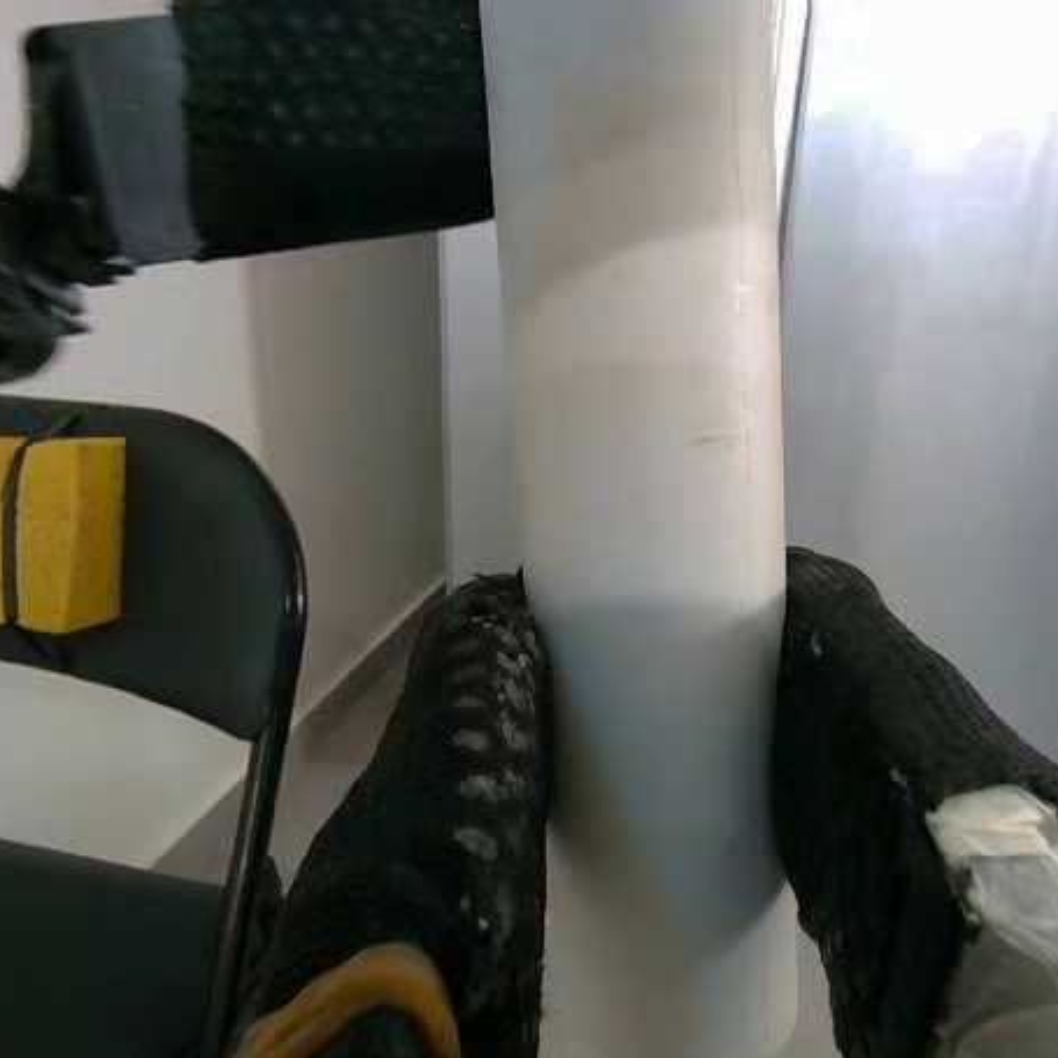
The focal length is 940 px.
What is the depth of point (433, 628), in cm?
8.4
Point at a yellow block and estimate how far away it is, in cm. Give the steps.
Position in the image: (73, 477)
Edge pixels: (70, 440), (70, 631)
Size in pixels = 631 - 440 = 191 px
Real size: about 11.9 cm
Distance from the camera = focal length * real size / size in pixels = 940 * 11.9 / 191 = 58.6 cm
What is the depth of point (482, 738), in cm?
6.8
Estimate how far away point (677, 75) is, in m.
0.075
